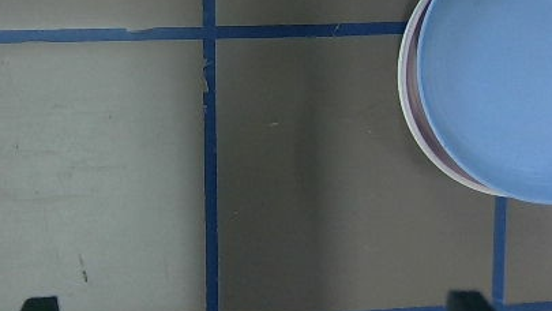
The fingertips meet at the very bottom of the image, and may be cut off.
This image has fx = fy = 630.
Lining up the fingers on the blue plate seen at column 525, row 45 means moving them 24.3 cm right and 4.7 cm up.
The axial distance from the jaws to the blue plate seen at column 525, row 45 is 35.1 cm.
